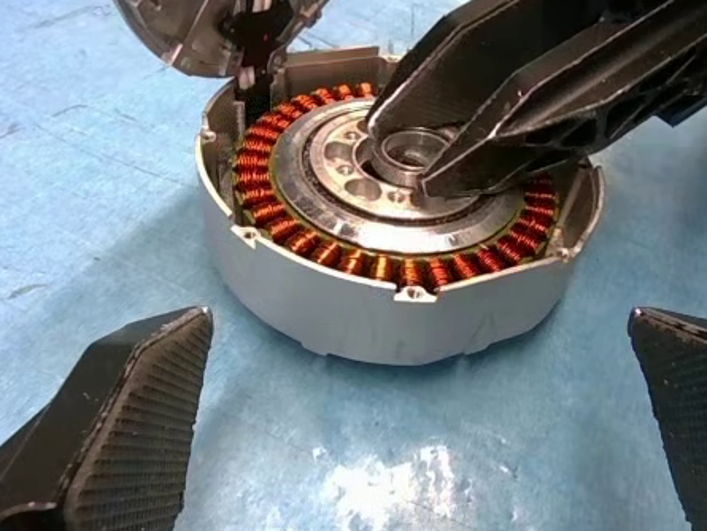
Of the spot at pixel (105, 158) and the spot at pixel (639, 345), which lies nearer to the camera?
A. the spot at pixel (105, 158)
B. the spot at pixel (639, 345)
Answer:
B.
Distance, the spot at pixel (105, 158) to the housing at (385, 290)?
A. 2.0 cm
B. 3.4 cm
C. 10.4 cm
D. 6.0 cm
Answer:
C.
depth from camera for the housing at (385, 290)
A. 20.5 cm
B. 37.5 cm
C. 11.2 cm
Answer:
C.
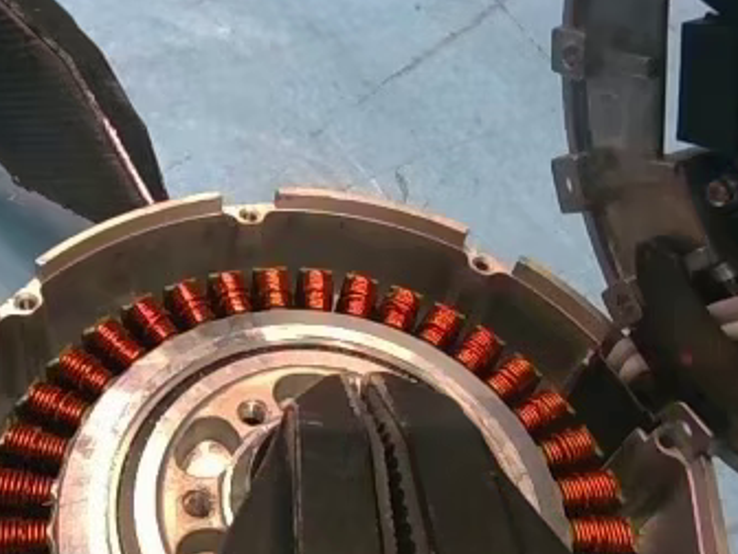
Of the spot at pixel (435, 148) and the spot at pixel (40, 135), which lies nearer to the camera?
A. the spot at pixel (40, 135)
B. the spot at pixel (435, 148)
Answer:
A.
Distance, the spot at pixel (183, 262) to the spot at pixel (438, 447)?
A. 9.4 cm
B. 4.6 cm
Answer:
B.
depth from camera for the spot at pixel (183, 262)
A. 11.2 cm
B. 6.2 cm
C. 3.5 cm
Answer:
A.
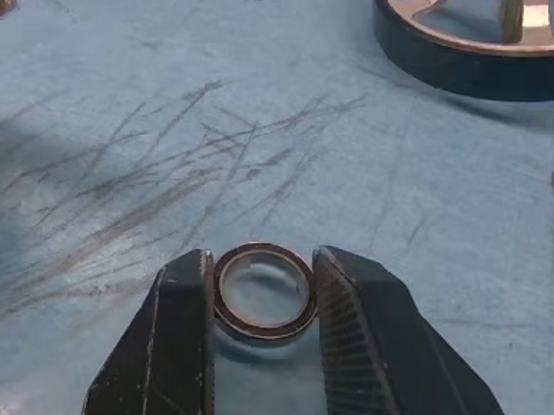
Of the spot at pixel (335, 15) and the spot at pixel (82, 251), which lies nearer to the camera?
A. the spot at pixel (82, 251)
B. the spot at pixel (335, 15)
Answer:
A.
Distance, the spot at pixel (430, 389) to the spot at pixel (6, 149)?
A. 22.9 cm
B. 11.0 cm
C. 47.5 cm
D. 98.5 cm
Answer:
B.
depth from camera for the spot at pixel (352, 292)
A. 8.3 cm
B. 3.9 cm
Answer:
A.
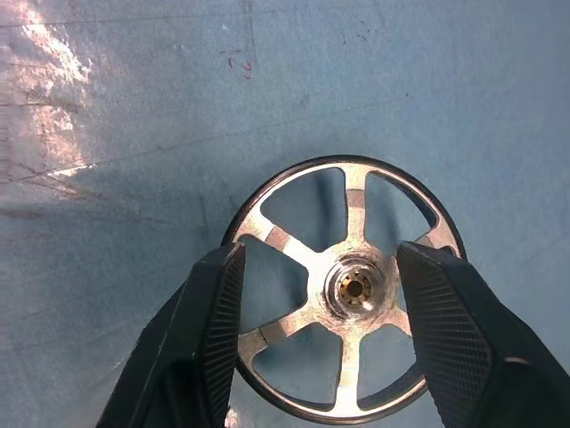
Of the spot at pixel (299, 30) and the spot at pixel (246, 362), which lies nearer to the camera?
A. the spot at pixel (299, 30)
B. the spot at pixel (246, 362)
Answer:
B.
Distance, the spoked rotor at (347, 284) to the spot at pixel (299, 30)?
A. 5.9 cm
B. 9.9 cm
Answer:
B.
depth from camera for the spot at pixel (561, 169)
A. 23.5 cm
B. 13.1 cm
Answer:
A.
